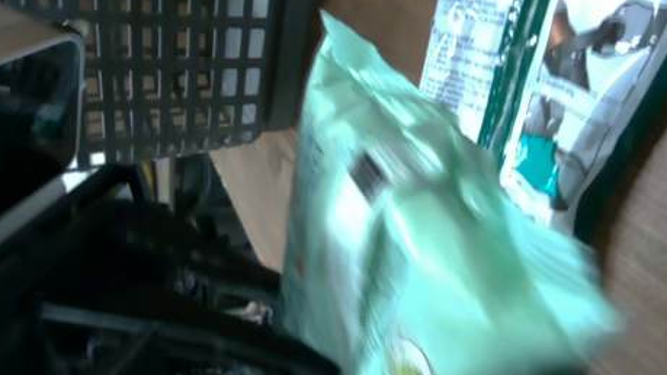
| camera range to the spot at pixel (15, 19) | 10.9 centimeters |
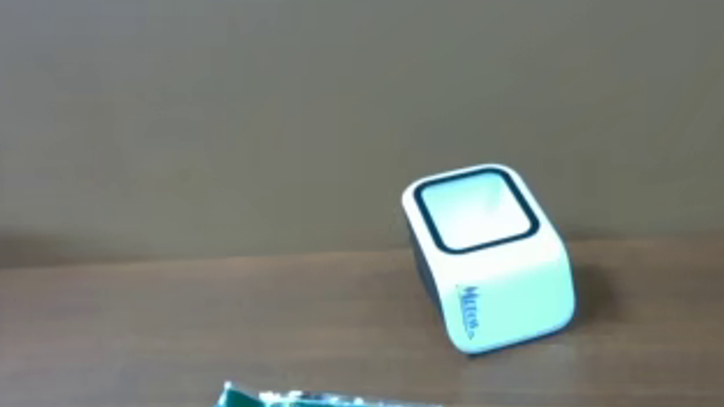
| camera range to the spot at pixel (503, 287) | 47.0 centimeters |
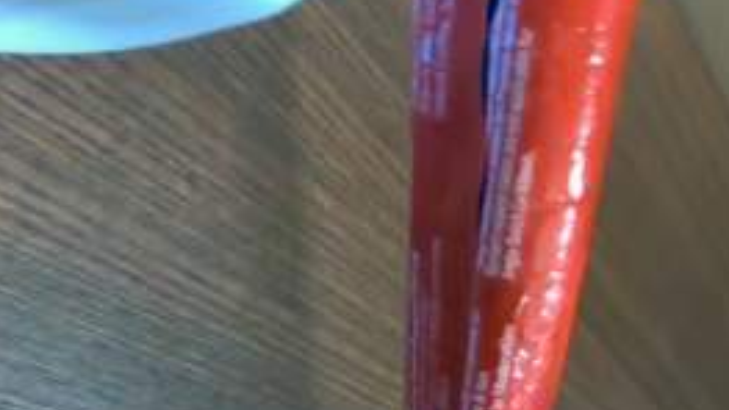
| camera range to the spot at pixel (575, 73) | 6.8 centimeters |
